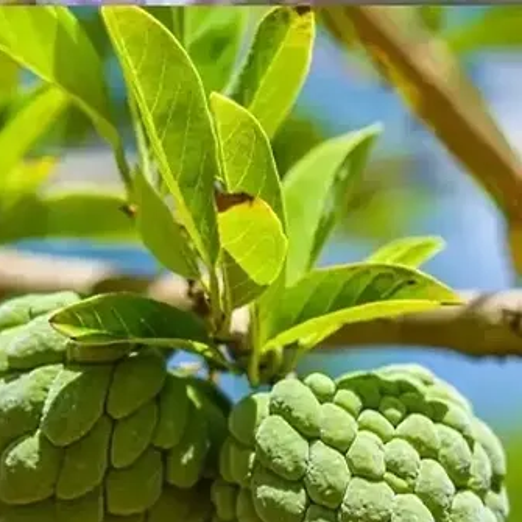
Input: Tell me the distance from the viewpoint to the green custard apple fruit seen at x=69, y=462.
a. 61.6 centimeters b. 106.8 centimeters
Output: a.
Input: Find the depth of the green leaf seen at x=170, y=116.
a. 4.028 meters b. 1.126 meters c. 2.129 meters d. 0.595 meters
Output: d.
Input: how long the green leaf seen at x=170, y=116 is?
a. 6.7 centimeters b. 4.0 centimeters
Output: a.
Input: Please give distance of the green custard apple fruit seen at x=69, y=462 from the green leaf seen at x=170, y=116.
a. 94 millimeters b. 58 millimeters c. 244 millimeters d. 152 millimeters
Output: a.
